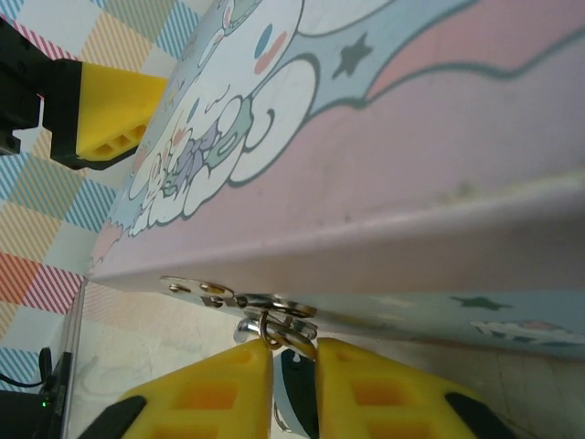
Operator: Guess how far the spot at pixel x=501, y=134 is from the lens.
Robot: 30 millimetres.
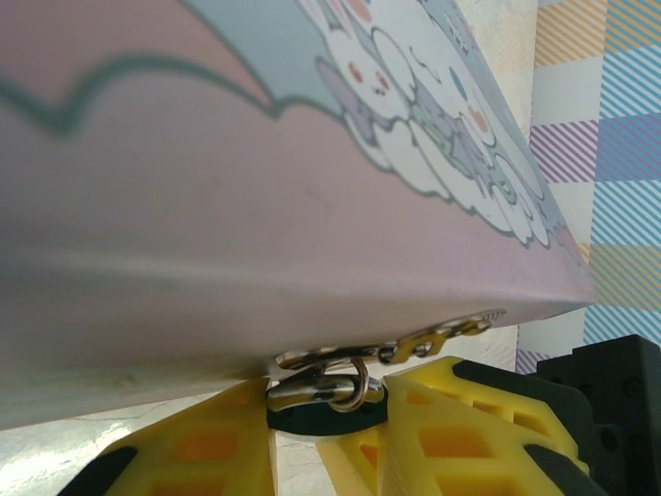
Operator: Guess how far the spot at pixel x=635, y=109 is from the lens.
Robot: 544 millimetres.
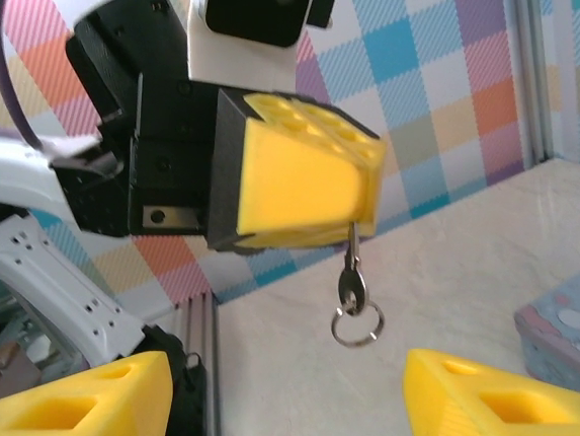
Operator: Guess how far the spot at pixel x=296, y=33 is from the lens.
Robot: 169 millimetres.
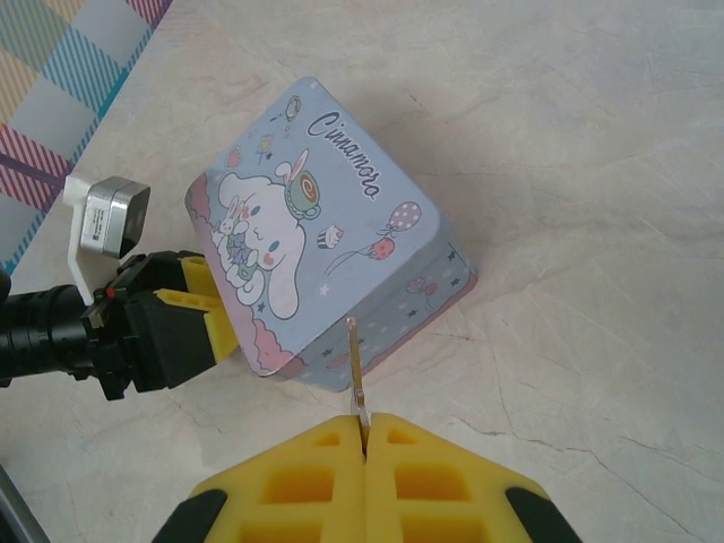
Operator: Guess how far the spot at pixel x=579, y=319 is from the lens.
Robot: 235 millimetres.
